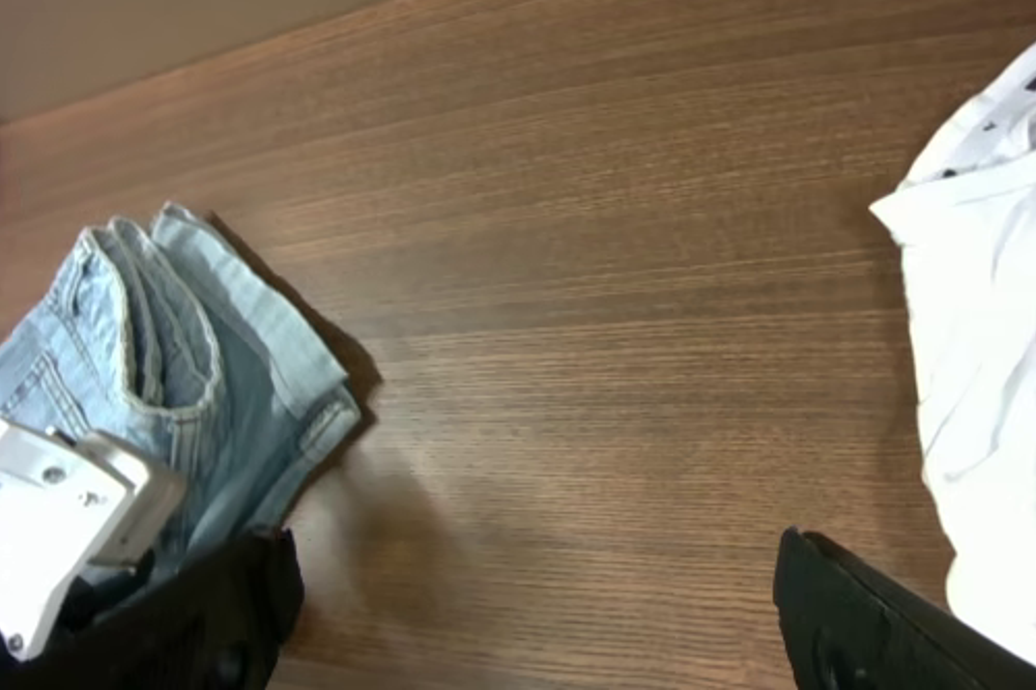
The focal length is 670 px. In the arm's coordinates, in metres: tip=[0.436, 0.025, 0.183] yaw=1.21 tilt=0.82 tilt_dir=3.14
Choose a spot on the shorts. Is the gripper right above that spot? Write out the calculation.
Shorts: at (214, 367)
Going straight down, the gripper lands at: (703, 549)
Error right in the image ≈ -0.241 m
Error up in the image ≈ 0.086 m
Image right, in the arm's axes = (cos(yaw), sin(yaw)) = (cos(1.21), sin(1.21)) = (0.353, 0.936)
Image up, in the arm's axes = (-sin(yaw), cos(yaw)) = (-0.936, 0.353)
Move = error right × image right + error up × image up = -0.241 × (0.353, 0.936) + 0.086 × (-0.936, 0.353) = (-0.166, -0.195) m
Target = tip + move = (0.436, 0.025) + (-0.166, -0.195) = (0.270, -0.170) m
Distance to move = √((-0.166)² + (-0.195)²) = 0.256 m
Lined up (within 0.02 m)? 0.256 ≥ 0.02, so no
